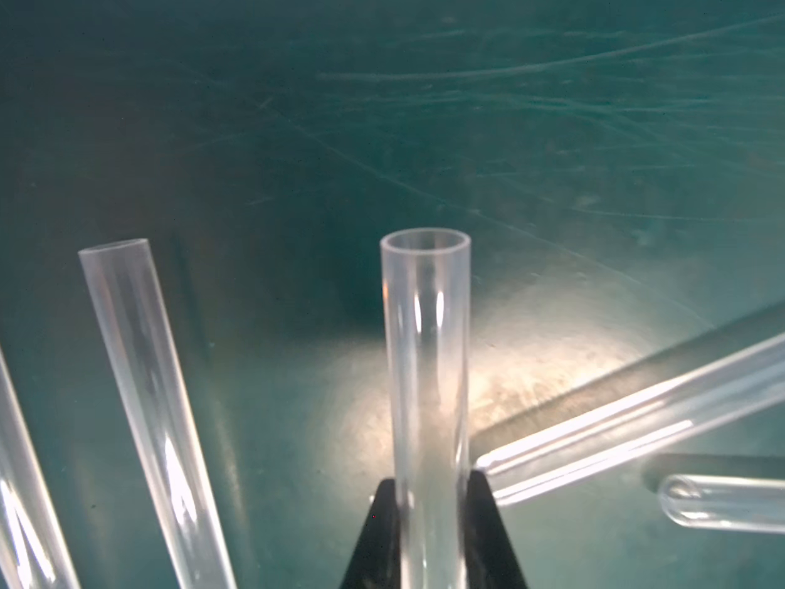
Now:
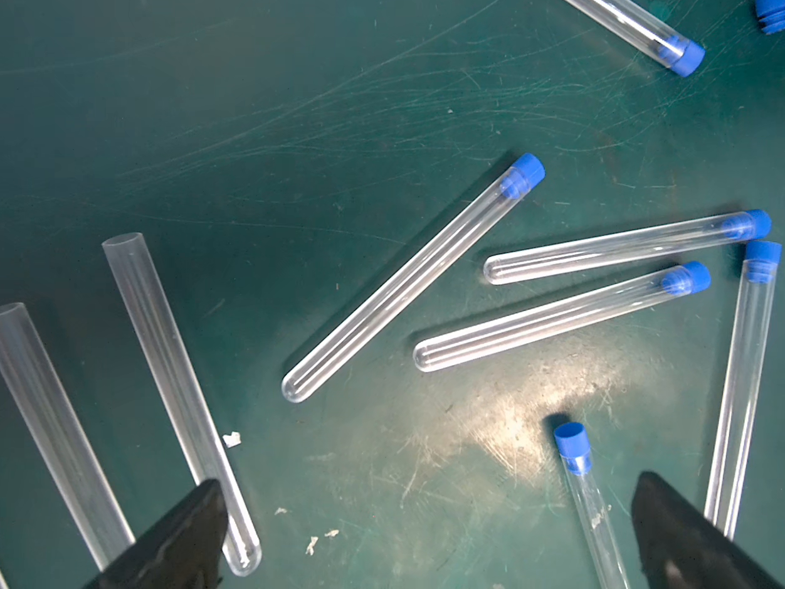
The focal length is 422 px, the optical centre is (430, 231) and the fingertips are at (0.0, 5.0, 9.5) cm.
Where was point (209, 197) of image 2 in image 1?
[452, 159]
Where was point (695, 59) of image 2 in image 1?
out of view
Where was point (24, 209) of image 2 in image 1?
[171, 94]
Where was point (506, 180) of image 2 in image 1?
out of view
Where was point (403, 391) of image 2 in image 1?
[619, 522]
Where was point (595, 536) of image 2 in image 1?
out of view
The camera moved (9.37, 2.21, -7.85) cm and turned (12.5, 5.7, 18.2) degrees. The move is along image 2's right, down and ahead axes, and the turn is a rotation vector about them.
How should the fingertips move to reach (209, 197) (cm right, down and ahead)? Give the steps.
Match in image 1: (452, 159)
Lens distortion: small
With the camera's turn undone = (452, 159) rotated by (-12.5, -5.7, -18.2) degrees = (402, 254)
Disparity in x = 402 - 209 = 193 px
Pixels from centre = 402 - 430 = -28 px
Depth = (focal length * move right - pixels from centre * move ahead) / disparity = (422 * 9.37 - (-28) * (-7.85)) / 193 = (3954.14 - 219.8) / 193 = 3734.34 / 193 = 19.3 cm
Right of the camera = (x - centre x) * depth / focal length = (209 - 430) * 19.3 / 422 = -10.1 cm
Down from the camera = (y - centre y) * depth / focal length = (197 - 231) * 19.3 / 422 = -1.6 cm
Offset = (right, down, depth) - fingertips = (-10.1, -1.6, 19.3) - (0.0, 5.0, 9.5) = (-10.1, -6.6, 9.8) cm
Would closing now pinch that exact spot? no
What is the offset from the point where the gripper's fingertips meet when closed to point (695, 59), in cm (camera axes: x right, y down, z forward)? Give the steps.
Match in image 1: out of view, so can't triangulate
Estimated depth ≈ 22.2 cm
Right of the camera ≈ 14.0 cm
Down from the camera ≈ -8.5 cm
Offset = (right, down, depth) - fingertips = (14.0, -8.5, 22.2) - (0.0, 5.0, 9.5) = (14.0, -13.5, 12.7) cm
Would closing now pinch that exact spot? no
